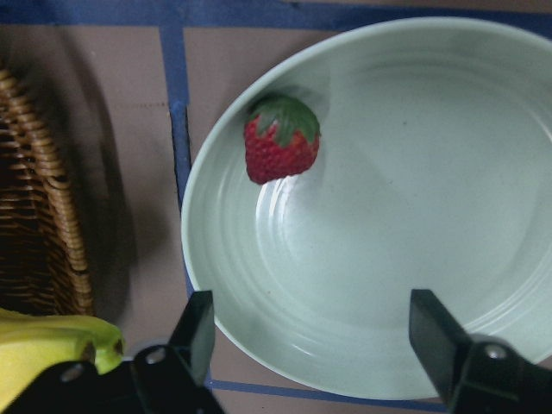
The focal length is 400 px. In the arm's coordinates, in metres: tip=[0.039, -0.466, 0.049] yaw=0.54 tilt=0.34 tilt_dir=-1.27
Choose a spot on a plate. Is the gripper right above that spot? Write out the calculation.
Plate: at (414, 216)
Where the gripper would land: (315, 236)
Gap right in the image ≈ 0.046 m
Gap up in the image ≈ 0.013 m
Image right, in the arm's axes = (cos(yaw), sin(yaw)) = (cos(0.54), sin(0.54)) = (0.858, 0.514)
Image up, in the arm's axes = (-sin(yaw), cos(yaw)) = (-0.514, 0.858)
Move = gap right × image right + gap up × image up = 0.046 × (0.858, 0.514) + 0.013 × (-0.514, 0.858) = (0.033, 0.035) m
New position = tip + move = (0.039, -0.466) + (0.033, 0.035) = (0.072, -0.431) m
Length of the move = √(0.033² + 0.035²) = 0.048 m
Lined up (within 0.02 m)? 0.048 ≥ 0.02, so no
